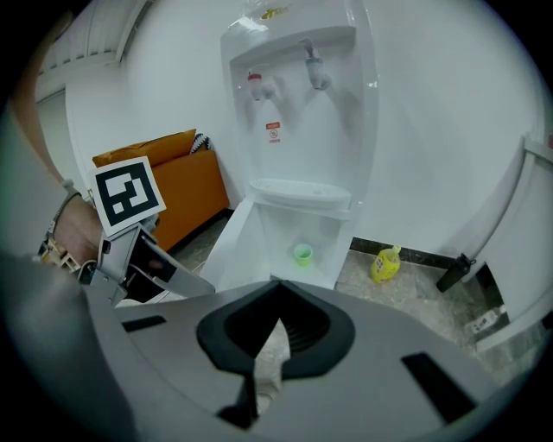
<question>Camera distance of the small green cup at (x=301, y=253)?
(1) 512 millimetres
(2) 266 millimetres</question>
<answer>1</answer>
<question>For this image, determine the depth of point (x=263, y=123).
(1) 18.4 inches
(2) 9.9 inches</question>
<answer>2</answer>
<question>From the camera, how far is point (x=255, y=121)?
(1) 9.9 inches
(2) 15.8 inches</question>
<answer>1</answer>
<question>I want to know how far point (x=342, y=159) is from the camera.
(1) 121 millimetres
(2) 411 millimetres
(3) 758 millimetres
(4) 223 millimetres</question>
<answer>4</answer>
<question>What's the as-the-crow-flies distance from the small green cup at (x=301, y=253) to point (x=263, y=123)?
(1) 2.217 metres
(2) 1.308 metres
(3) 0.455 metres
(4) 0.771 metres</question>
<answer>3</answer>
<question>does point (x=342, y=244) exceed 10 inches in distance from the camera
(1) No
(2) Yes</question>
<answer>2</answer>
